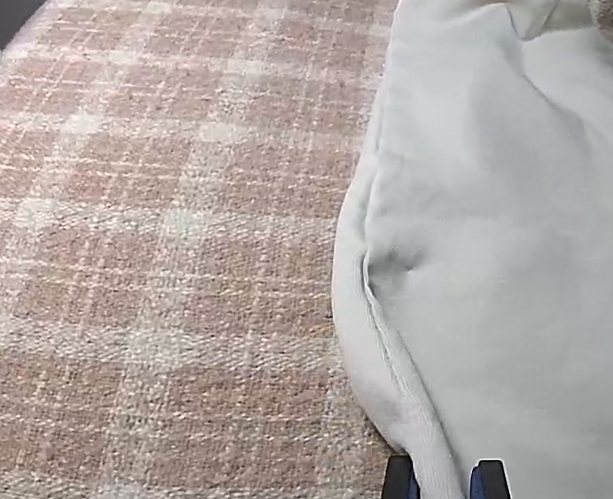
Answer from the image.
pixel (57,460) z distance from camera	119 mm
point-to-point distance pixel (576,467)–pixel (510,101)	128 mm
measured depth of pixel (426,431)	122 mm
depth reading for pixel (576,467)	124 mm
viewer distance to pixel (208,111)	191 mm
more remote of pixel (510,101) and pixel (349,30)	pixel (349,30)
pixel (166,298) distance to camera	147 mm
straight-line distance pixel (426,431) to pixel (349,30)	171 mm
